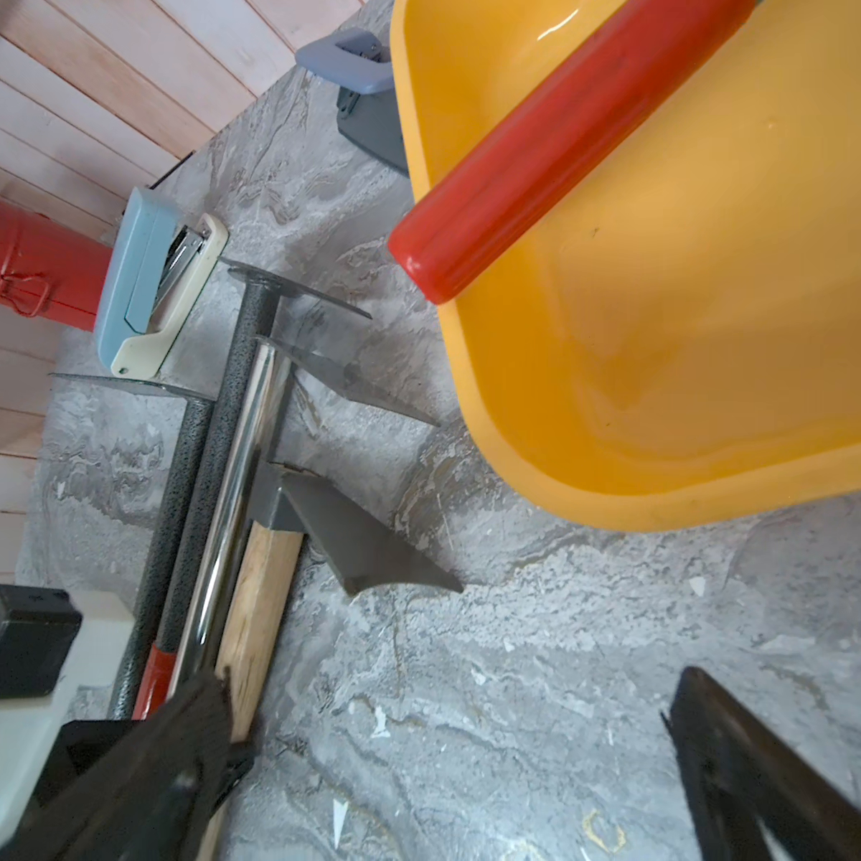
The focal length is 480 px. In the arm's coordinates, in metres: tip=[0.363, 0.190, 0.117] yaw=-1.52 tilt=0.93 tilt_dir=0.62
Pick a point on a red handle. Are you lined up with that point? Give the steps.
Red handle: pixel (634, 61)
Going straight down, the gripper lands at: (619, 643)
Gap right in the image ≈ 0.043 m
Gap up in the image ≈ 0.140 m
Image right, in the arm's axes = (cos(yaw), sin(yaw)) = (cos(-1.52), sin(-1.52)) = (0.051, -0.999)
Image up, in the arm's axes = (-sin(yaw), cos(yaw)) = (0.999, 0.051)
Move = gap right × image right + gap up × image up = 0.043 × (0.051, -0.999) + 0.140 × (0.999, 0.051) = (0.142, -0.036) m
Target = tip + move = (0.363, 0.190) + (0.142, -0.036) = (0.505, 0.154) m
Distance to move = √(0.142² + (-0.036)²) = 0.146 m
Lined up (within 0.02 m)? 0.146 ≥ 0.02, so no
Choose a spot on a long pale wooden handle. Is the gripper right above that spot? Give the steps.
Long pale wooden handle: pixel (271, 554)
Going straight down, the gripper lands at: (619, 643)
Gap right in the image ≈ -0.174 m
Gap up in the image ≈ 0.030 m
Image right, in the arm's axes = (cos(yaw), sin(yaw)) = (cos(-1.52), sin(-1.52)) = (0.051, -0.999)
Image up, in the arm's axes = (-sin(yaw), cos(yaw)) = (0.999, 0.051)
Move = gap right × image right + gap up × image up = -0.174 × (0.051, -0.999) + 0.030 × (0.999, 0.051) = (0.021, 0.175) m
Target = tip + move = (0.363, 0.190) + (0.021, 0.175) = (0.384, 0.365) m
Distance to move = √(0.021² + 0.175²) = 0.176 m
Lined up (within 0.02 m)? 0.176 ≥ 0.02, so no
